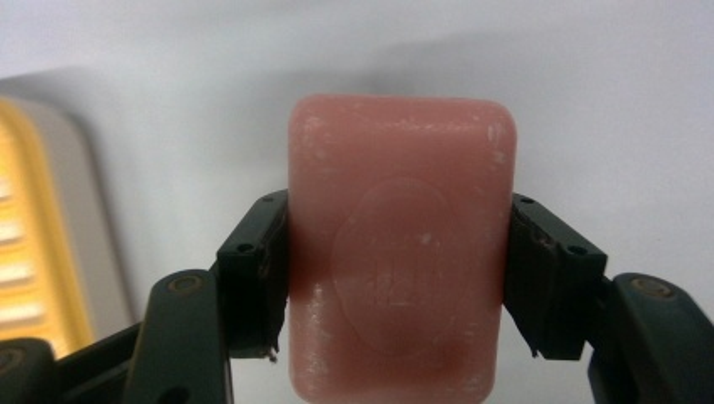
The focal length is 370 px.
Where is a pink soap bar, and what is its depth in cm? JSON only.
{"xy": [403, 160], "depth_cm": 7.0}
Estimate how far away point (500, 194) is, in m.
0.076
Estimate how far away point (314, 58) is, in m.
0.141
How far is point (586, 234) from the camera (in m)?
0.148
